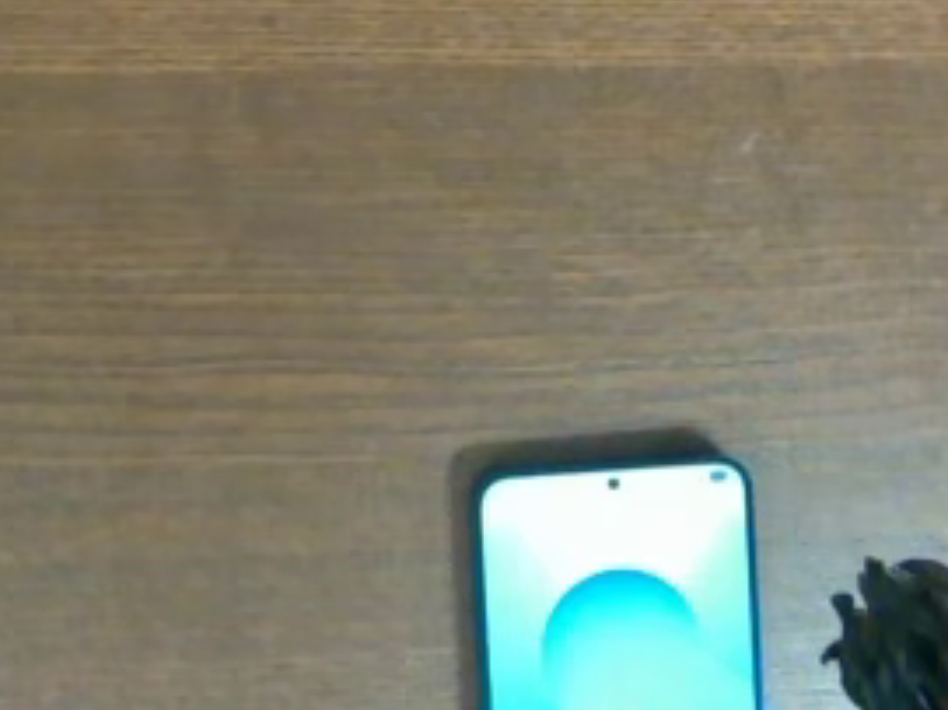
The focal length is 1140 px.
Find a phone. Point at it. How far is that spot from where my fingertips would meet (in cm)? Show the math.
Where the fingertips would meet: at (340, 610), depth ≈ 9.5 cm
Phone: at (617, 638), depth ≈ 30.0 cm
Forward = object depth − fingertip depth = 30.0 − 9.5 = 20.5 cm
Right of the fingertips ≈ 7.1 cm
Down from the fingertips ≈ 8.0 cm
Distance = √(forward² + right² + down²) = √(20.5² + 7.1² + 8.0²) = 23.1 cm
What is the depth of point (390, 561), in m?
0.30
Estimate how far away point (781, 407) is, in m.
0.32
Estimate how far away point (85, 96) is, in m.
0.30
